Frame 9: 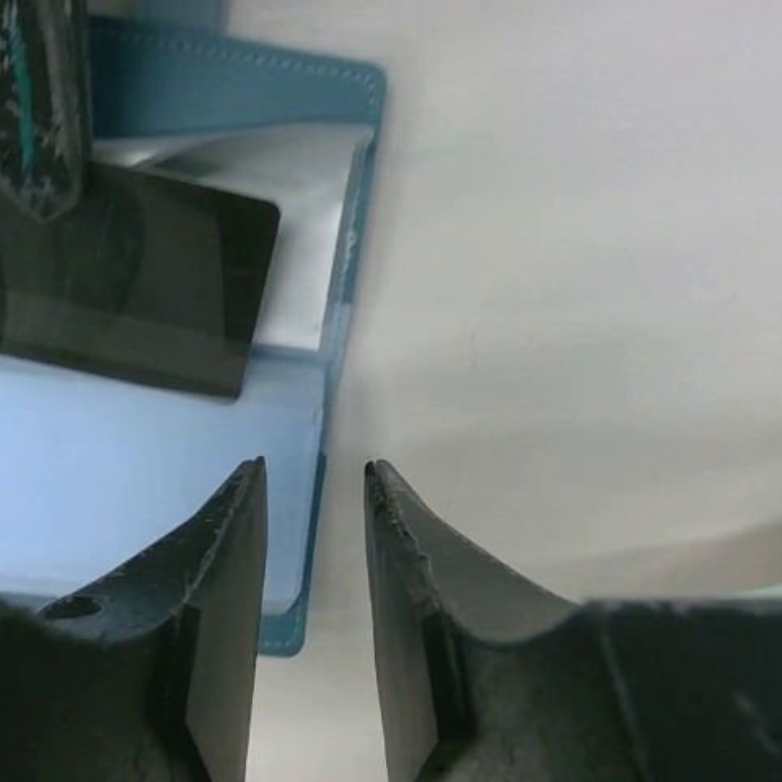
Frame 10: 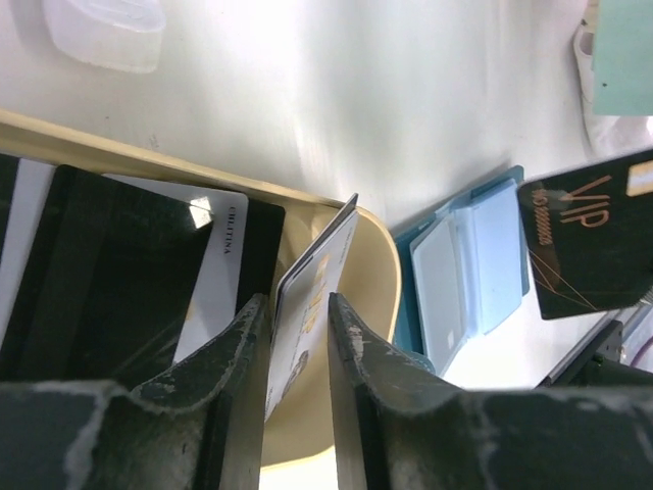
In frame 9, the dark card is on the left.
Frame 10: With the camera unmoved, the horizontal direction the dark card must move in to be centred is right.
